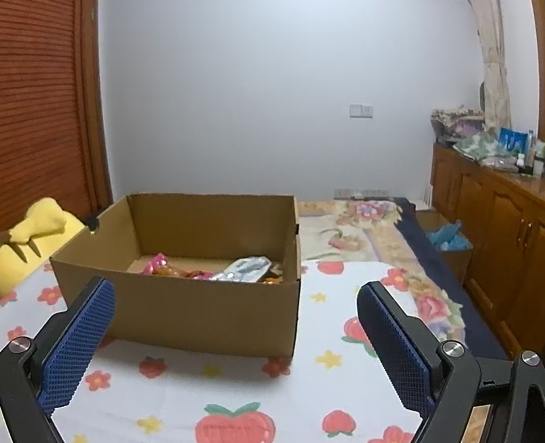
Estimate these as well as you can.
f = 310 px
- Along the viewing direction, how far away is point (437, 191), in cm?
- around 203.2 cm
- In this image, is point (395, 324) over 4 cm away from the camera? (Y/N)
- Y
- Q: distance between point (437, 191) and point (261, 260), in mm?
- around 1967 mm
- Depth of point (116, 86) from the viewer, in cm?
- around 201.1 cm
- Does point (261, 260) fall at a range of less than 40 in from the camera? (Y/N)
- Y
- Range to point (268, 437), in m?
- around 0.258 m
